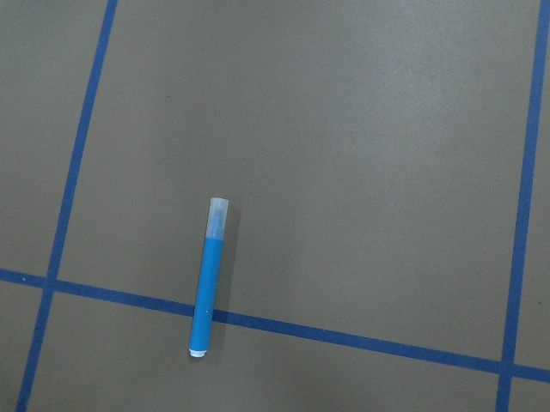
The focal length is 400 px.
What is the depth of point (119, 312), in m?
0.35
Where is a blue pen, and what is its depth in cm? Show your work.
Pixel: (199, 341)
Opposite edges: (197, 356), (219, 198)
Size in the image = sqrt((219 - 197)**2 + (356 - 198)**2) = 160 px
Real size ~ 13.3 cm
Distance = focal length * real size / size in the image = 400 * 13.3 / 160 = 33.2 cm
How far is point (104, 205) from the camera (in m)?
0.36
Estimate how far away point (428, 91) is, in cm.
35.5
